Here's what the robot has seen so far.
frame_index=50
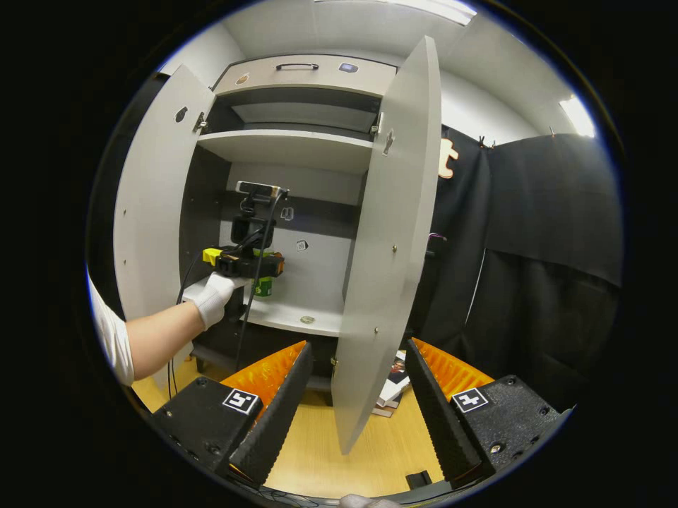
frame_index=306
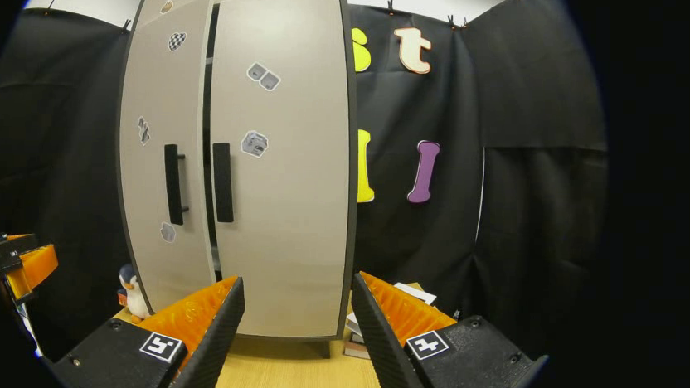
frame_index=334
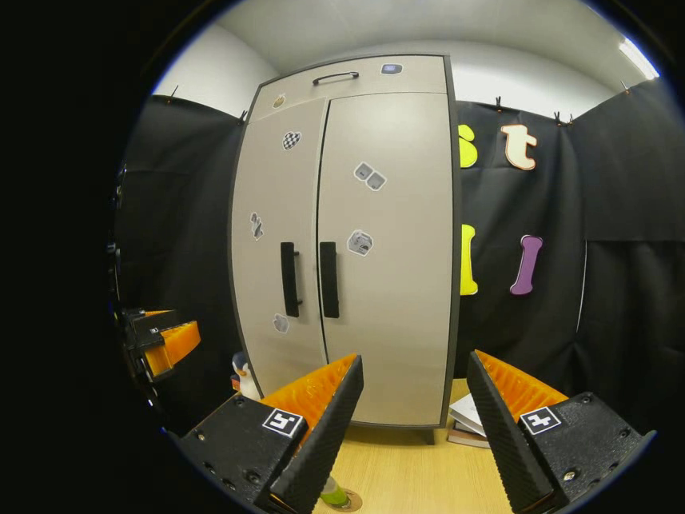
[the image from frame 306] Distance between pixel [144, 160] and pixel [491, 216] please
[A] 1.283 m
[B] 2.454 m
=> A
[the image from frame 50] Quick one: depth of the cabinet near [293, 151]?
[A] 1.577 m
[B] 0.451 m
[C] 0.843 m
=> B
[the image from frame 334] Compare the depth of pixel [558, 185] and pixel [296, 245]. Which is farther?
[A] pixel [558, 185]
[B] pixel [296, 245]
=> A
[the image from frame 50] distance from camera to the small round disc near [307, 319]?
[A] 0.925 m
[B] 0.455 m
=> B
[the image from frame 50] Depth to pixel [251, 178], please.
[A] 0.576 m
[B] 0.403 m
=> A
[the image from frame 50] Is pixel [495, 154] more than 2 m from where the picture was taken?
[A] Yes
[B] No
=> B
